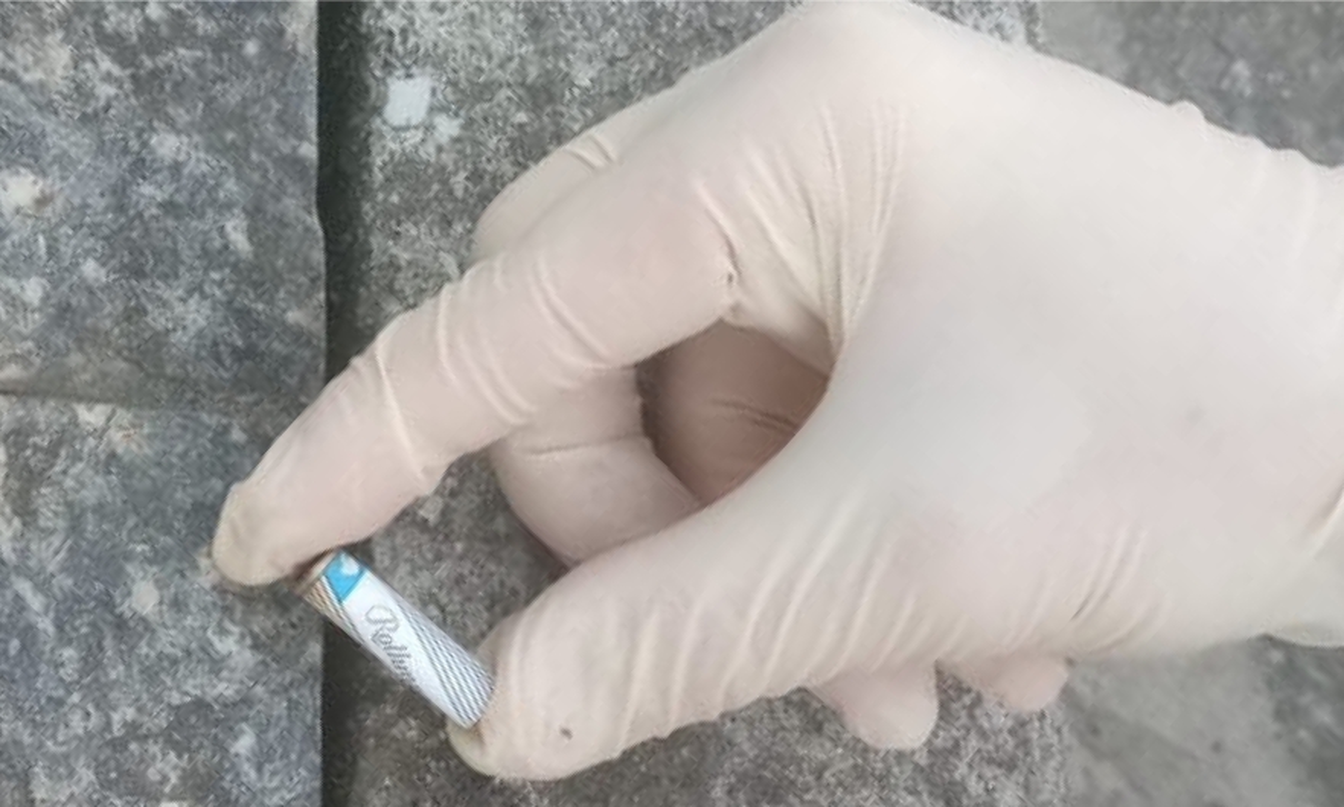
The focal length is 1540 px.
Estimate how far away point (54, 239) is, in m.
0.194
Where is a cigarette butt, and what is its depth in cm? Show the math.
Location: (398, 635)
Endpoints: (313, 565), (485, 708)
Size in the image = √((485 - 313)² + (708 - 565)²) = 224 px
Actual size ≈ 2.7 cm
Depth = focal length × actual size / size in the image = 1540 × 2.7 / 224 = 18.6 cm
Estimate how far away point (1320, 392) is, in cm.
17.1
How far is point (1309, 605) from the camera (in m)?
0.186
